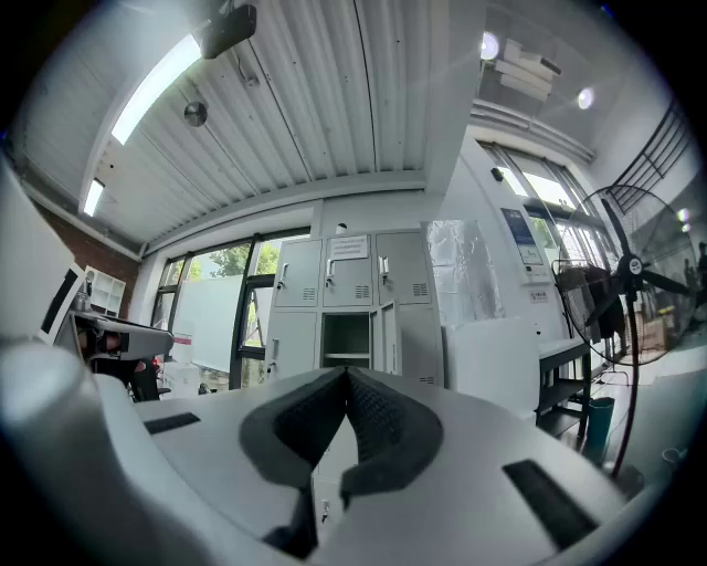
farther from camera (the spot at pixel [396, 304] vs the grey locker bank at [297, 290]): The grey locker bank at [297, 290]
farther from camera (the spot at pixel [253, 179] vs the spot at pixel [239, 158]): The spot at pixel [253, 179]
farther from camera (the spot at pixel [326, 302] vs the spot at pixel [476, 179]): The spot at pixel [476, 179]
